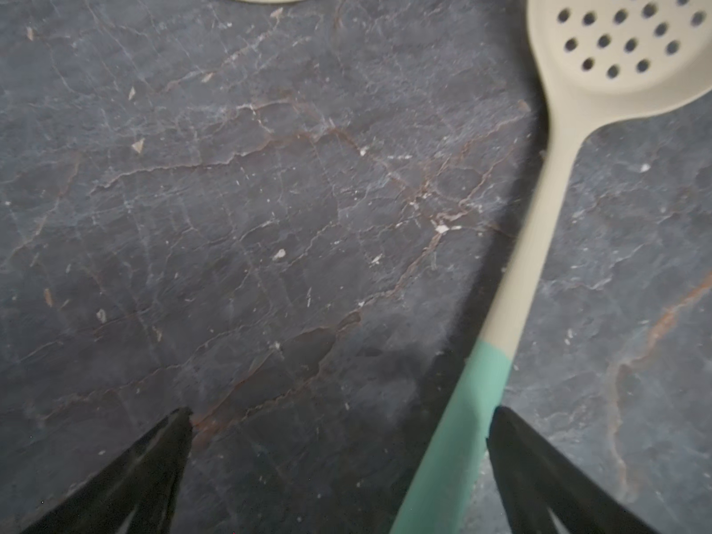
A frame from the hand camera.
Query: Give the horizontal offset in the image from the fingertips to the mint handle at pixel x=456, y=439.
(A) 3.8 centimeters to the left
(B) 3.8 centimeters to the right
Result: B
